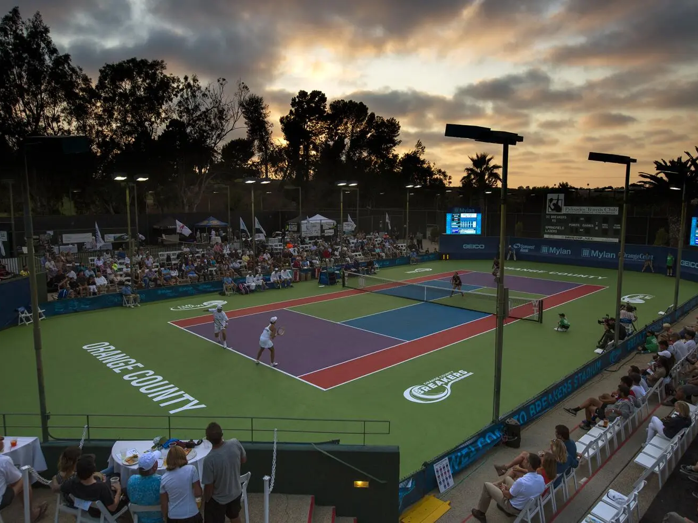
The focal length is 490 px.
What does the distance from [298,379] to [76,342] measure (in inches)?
383

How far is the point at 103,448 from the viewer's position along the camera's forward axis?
8252 mm

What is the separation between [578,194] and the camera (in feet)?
196

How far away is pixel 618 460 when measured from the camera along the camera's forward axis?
33.7ft

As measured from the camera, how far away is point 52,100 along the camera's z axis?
156ft

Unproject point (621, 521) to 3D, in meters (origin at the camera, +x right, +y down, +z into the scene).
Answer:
(3.85, 3.67, 6.90)

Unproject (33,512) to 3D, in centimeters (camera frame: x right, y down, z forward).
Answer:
(-452, 360, 695)

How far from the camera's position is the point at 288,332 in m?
20.7

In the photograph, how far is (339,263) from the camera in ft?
123

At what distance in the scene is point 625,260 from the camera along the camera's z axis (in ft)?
128

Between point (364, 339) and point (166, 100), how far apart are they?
151 feet

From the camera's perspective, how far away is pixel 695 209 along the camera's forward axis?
34393mm

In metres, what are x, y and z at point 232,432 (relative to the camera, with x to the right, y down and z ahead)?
(-2.85, 4.18, 11.90)

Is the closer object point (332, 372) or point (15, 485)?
point (15, 485)

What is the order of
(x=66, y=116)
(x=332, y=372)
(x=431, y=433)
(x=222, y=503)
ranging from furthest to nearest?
1. (x=66, y=116)
2. (x=332, y=372)
3. (x=431, y=433)
4. (x=222, y=503)

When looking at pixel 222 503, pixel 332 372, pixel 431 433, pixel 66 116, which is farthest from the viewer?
pixel 66 116

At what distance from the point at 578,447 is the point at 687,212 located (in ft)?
141

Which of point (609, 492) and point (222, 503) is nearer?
point (222, 503)

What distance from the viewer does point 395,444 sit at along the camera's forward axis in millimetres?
11441

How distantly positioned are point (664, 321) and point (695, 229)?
17.0 metres

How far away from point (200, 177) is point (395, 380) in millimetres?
50357

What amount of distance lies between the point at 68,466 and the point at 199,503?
75.3 inches

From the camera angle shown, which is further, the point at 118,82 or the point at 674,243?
the point at 118,82
